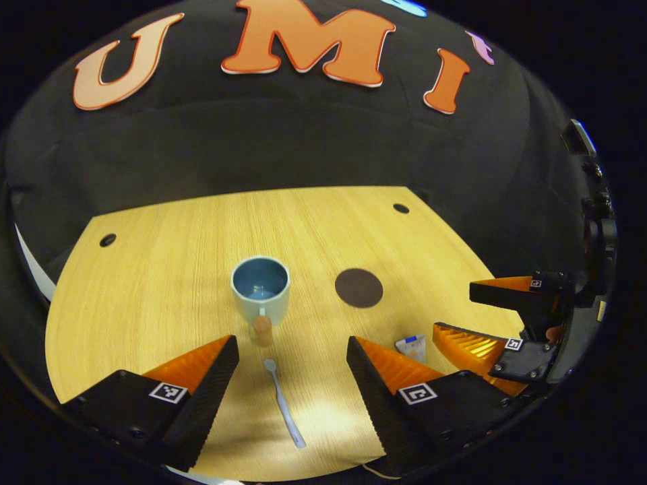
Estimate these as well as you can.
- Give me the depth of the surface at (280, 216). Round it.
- The camera is 44 centimetres from the surface at (280, 216).
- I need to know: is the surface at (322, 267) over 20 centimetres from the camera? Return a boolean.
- true
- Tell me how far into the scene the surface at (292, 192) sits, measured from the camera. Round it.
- 53 centimetres or so.
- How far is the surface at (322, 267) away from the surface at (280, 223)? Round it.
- Straight line: 14 centimetres.
